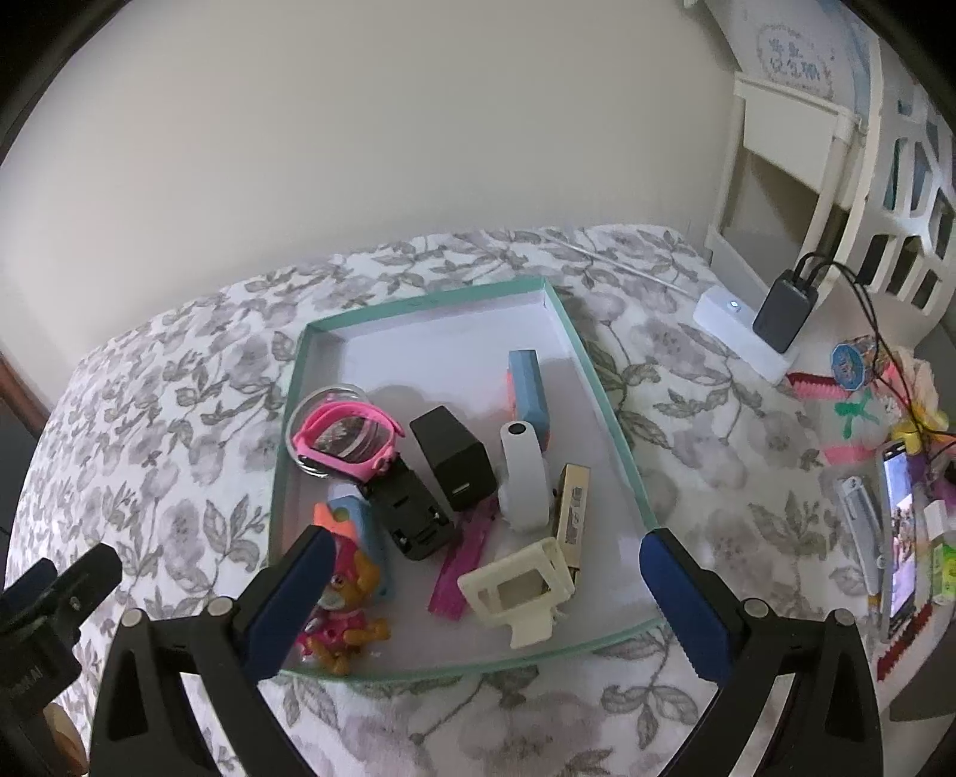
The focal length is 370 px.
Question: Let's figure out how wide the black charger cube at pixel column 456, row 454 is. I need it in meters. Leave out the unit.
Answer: 0.030

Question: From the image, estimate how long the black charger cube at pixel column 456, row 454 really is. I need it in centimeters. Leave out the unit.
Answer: 6.3

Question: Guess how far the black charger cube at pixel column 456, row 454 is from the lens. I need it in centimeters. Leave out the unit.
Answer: 19.2

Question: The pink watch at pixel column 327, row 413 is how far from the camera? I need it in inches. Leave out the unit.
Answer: 8.5

